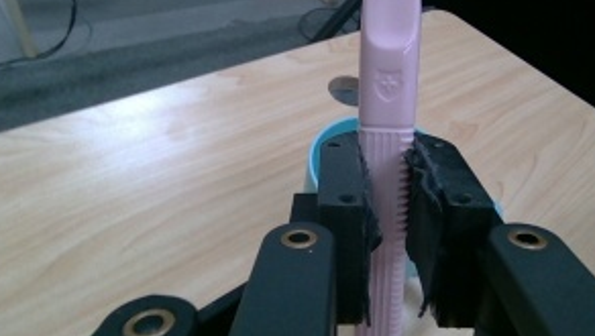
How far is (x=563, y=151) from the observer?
0.44m

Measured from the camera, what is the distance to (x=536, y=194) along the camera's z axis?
0.39m

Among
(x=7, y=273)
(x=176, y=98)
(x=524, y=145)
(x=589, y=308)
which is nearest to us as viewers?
(x=589, y=308)

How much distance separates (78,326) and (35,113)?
1194 mm

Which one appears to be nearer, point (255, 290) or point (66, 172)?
point (255, 290)

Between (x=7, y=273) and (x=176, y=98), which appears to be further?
(x=176, y=98)

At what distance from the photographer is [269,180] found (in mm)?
358

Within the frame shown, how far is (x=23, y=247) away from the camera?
29.1 cm

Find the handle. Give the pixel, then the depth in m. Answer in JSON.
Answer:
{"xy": [384, 74], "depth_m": 0.093}

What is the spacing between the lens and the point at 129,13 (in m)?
1.68

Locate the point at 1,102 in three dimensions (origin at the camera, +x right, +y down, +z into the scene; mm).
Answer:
(-802, -178, 1279)

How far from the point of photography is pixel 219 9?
5.935ft

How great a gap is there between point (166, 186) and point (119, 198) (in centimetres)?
3.3

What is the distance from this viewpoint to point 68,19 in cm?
159.2

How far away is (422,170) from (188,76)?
147.1cm

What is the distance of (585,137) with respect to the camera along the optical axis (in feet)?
1.54

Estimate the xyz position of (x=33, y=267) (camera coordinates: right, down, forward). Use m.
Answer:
(-0.158, 0.060, 0.282)

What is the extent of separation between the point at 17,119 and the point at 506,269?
142.1cm
